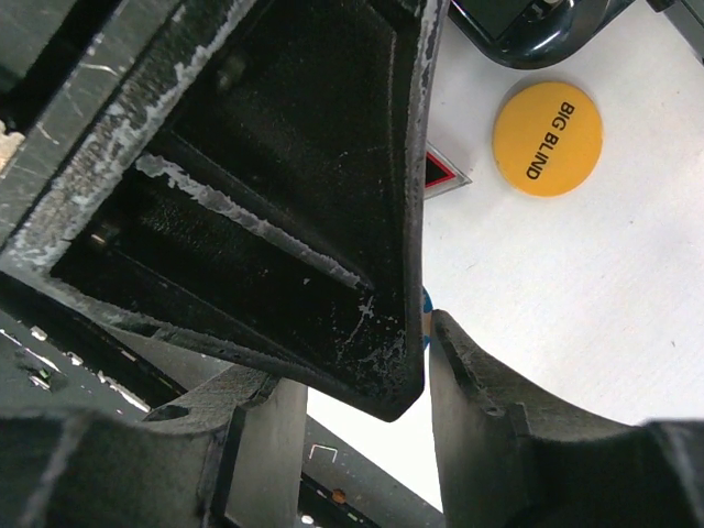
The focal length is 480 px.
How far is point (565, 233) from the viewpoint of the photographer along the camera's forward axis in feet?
0.684

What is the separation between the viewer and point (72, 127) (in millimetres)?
57

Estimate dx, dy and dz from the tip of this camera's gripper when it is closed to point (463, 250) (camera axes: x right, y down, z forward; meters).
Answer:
(0.043, -0.023, 0.059)

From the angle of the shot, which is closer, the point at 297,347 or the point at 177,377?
the point at 297,347

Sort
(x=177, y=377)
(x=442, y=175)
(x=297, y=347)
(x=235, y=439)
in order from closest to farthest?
(x=235, y=439) < (x=297, y=347) < (x=442, y=175) < (x=177, y=377)

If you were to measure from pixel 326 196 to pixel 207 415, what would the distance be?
0.039 metres

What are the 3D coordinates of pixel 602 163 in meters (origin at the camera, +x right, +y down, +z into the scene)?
(0.110, -0.044, 0.202)

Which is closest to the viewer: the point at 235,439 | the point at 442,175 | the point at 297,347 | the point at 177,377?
the point at 235,439

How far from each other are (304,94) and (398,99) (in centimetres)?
1.5

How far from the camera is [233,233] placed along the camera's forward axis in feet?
0.256

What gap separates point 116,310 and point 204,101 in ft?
0.108

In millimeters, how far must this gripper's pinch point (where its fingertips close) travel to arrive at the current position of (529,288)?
99

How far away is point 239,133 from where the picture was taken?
0.239 feet

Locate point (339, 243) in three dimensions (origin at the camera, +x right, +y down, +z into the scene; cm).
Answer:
(-0.2, -0.4, 8.3)

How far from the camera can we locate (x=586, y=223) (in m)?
0.208

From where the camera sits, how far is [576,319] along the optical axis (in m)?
0.217

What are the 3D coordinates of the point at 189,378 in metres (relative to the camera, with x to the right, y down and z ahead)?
(-0.078, 0.055, 0.232)

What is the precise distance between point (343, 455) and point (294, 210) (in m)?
0.191

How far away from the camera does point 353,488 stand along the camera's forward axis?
0.789 ft

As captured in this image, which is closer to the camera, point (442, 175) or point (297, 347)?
point (297, 347)

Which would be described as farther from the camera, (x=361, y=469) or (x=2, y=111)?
(x=361, y=469)

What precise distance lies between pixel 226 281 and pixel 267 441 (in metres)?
0.027

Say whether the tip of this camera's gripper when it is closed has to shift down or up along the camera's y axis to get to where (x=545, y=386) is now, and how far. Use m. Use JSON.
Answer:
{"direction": "down", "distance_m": 0.042}

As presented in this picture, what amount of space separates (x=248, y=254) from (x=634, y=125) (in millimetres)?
194

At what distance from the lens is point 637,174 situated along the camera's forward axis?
0.204 meters

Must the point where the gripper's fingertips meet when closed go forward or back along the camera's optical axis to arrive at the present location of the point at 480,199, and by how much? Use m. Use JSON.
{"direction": "forward", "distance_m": 0.055}

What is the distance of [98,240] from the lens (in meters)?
0.073
